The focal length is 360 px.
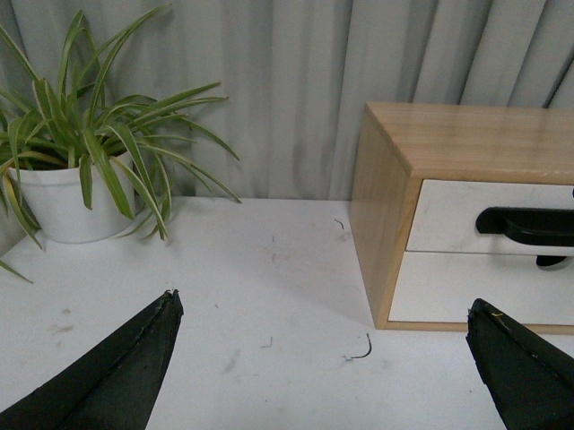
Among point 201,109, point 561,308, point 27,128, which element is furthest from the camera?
point 201,109

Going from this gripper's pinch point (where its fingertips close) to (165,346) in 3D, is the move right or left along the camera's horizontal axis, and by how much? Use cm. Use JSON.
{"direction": "left", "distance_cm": 4.0}

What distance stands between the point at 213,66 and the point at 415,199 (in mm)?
402

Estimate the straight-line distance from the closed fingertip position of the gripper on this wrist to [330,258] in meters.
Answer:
0.455

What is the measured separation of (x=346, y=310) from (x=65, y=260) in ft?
1.347

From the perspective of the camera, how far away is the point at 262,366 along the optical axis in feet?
1.250

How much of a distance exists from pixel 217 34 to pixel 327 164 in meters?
0.283

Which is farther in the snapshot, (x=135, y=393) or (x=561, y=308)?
(x=561, y=308)

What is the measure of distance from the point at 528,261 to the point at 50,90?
23.37 inches

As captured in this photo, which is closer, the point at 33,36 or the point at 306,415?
the point at 306,415

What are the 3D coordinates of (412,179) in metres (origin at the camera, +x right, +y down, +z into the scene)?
(0.113, -0.037, 0.323)

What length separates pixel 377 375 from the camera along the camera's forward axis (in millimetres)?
376

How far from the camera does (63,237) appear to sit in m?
0.546

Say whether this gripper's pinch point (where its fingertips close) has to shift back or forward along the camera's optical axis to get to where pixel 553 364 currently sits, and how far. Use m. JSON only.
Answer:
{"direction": "back", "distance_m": 0.029}

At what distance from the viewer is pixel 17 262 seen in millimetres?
513

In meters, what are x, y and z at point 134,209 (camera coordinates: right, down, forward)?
(-0.253, -0.018, 0.590)

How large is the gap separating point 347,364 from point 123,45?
22.16 inches

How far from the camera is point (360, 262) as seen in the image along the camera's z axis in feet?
1.732

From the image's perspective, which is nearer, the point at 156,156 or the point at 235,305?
the point at 235,305

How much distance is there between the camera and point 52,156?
519 mm

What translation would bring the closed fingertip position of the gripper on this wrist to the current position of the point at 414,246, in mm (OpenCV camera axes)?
(120, 5, 259)

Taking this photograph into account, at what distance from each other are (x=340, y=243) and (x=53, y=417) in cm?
54.1

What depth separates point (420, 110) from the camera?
1.647 feet

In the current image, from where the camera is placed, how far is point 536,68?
539 millimetres

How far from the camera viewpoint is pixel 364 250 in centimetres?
50.8

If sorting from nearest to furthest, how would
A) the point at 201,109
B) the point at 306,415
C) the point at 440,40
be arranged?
the point at 306,415 < the point at 440,40 < the point at 201,109

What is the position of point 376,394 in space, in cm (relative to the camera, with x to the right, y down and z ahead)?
(9.0, 17.6, 35.8)
